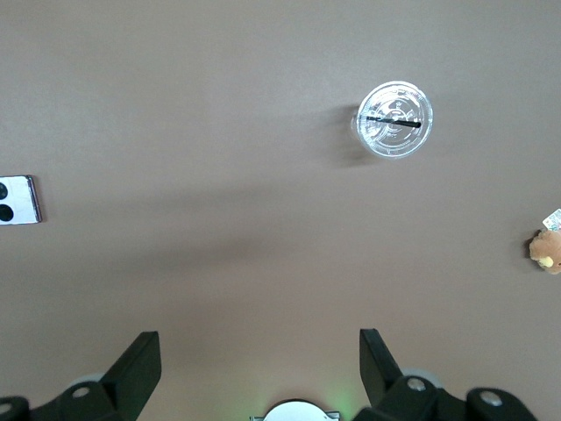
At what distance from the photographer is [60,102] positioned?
57.3 centimetres

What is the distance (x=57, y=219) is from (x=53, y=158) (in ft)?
0.371

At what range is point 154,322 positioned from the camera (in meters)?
0.669

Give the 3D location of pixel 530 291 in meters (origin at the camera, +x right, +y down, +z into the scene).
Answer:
(0.478, 0.154, 0.647)

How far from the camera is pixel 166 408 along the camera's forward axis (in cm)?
71.8

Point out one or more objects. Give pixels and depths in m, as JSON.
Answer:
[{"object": "phone", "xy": [18, 201], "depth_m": 0.595}]

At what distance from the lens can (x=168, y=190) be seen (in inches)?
23.92

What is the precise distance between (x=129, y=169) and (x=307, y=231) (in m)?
0.336

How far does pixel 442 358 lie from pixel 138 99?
2.485 feet

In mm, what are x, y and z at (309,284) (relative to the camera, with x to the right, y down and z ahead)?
(52, 139, 647)

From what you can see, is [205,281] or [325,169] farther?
[205,281]

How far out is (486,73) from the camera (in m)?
0.557

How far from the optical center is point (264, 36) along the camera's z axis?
1.795ft

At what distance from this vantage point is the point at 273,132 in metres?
0.583

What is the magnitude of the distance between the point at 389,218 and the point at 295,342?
0.306 m

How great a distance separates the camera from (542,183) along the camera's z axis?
598 mm

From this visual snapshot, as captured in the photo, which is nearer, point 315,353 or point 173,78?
point 173,78
